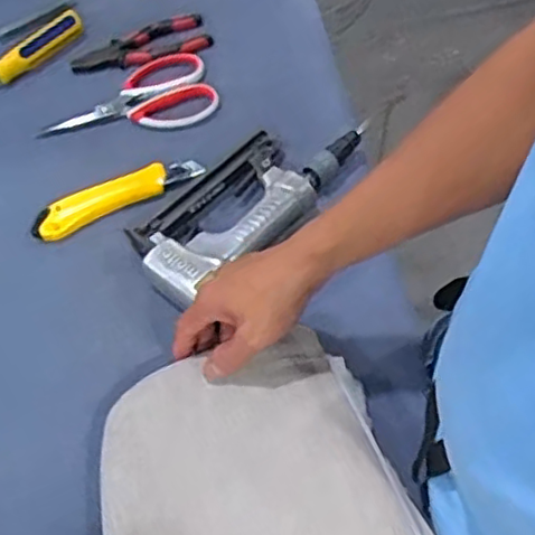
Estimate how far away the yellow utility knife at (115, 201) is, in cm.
70.7
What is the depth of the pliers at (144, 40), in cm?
80.4
